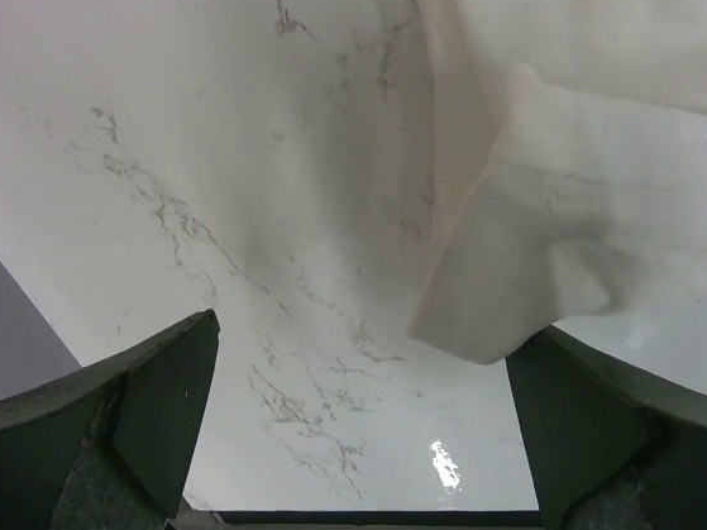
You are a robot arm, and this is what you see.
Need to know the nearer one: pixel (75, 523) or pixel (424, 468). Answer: pixel (75, 523)
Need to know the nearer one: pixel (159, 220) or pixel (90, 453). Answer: pixel (90, 453)
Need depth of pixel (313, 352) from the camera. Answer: 18.4 centimetres
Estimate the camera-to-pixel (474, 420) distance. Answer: 18.0 centimetres
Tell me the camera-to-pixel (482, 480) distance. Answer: 19.5 centimetres
